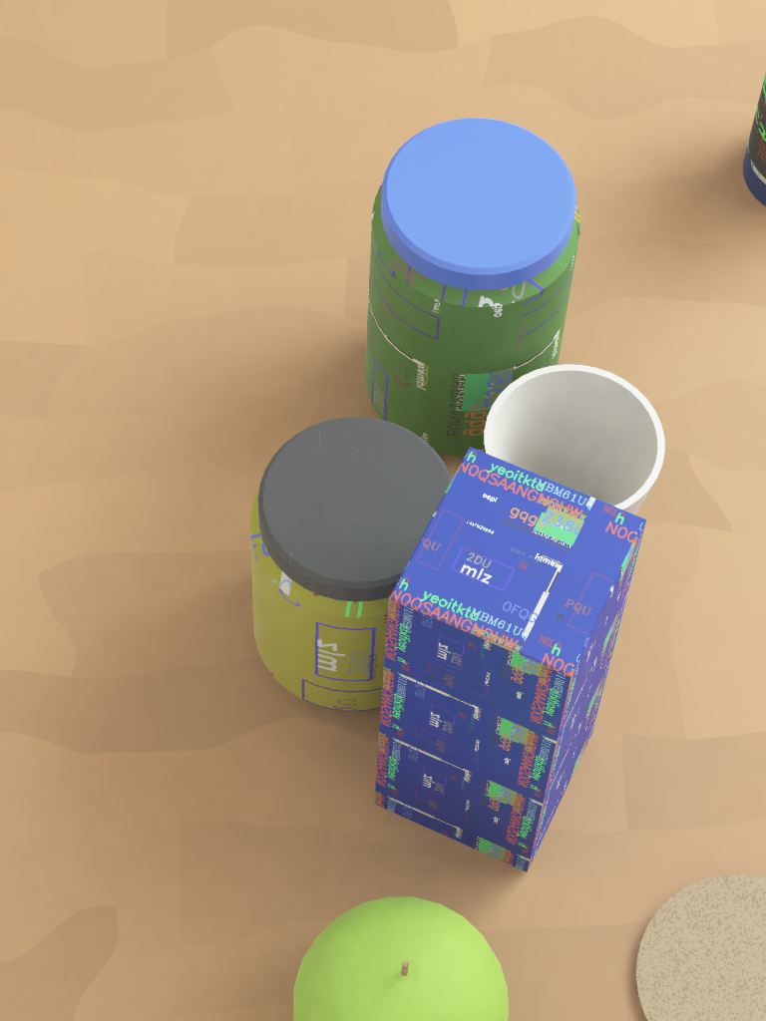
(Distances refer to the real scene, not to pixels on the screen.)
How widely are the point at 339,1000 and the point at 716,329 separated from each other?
401 mm

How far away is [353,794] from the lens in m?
1.034

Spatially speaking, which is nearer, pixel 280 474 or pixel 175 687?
pixel 280 474

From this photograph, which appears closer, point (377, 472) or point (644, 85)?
point (377, 472)

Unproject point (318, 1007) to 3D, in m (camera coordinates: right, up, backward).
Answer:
(-0.024, -0.188, -0.922)

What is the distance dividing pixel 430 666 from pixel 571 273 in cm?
21.7

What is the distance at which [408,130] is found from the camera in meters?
1.210

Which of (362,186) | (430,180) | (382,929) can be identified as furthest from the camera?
(362,186)

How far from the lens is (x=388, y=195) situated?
100.9 centimetres

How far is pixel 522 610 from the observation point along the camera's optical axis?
867 millimetres

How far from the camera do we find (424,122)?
121.3 centimetres

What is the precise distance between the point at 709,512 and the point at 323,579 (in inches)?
9.06

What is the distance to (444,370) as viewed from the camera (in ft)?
3.449

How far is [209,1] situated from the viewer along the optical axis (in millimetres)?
1247

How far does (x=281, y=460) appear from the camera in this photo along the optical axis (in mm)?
981

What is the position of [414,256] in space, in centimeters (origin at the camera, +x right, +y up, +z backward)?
(1.3, 10.4, -100.0)

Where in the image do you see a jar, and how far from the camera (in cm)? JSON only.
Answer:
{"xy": [466, 275], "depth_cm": 99.4}

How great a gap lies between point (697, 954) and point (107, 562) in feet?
1.014
